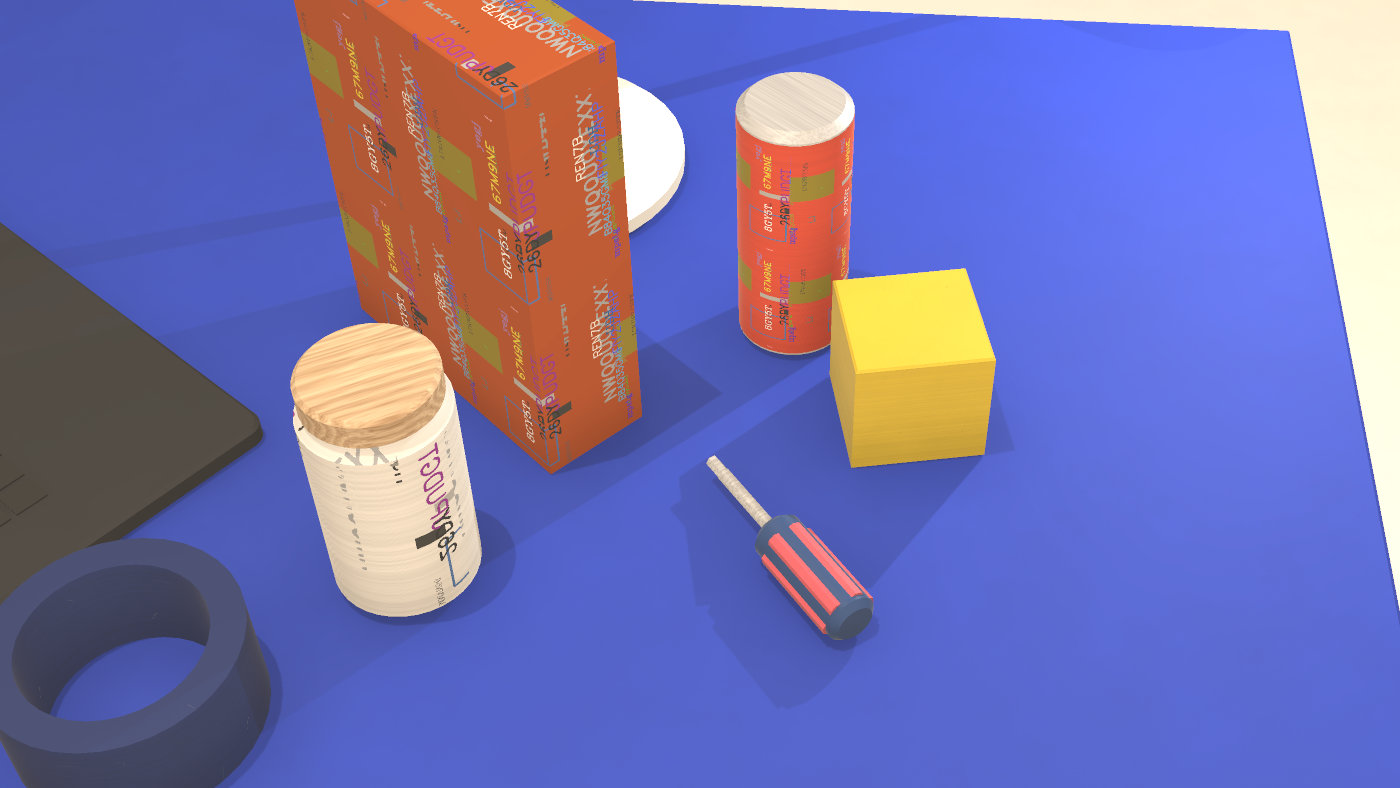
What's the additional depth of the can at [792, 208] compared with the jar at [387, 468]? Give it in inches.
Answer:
4.3 inches
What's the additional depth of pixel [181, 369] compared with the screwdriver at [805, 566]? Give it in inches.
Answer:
4.4 inches
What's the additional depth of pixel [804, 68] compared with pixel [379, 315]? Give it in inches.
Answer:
6.1 inches
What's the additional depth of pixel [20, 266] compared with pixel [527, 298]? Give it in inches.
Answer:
6.8 inches
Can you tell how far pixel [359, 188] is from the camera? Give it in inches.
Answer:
32.2 inches
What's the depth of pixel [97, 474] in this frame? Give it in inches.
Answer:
31.6 inches
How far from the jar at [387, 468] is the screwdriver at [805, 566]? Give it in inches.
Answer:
7.0 inches
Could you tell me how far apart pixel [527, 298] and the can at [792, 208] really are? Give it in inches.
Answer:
5.3 inches
